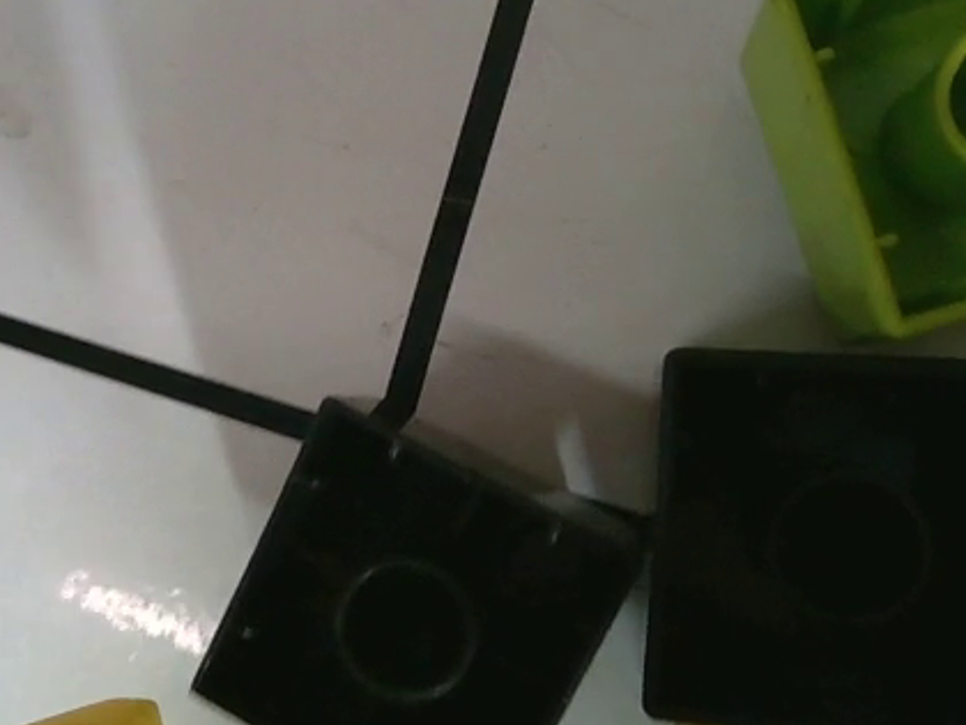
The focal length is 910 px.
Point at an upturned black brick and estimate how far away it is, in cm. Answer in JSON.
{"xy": [412, 627], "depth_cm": 8.4}
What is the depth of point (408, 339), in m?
0.105
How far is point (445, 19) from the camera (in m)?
0.104
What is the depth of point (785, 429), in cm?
7.5
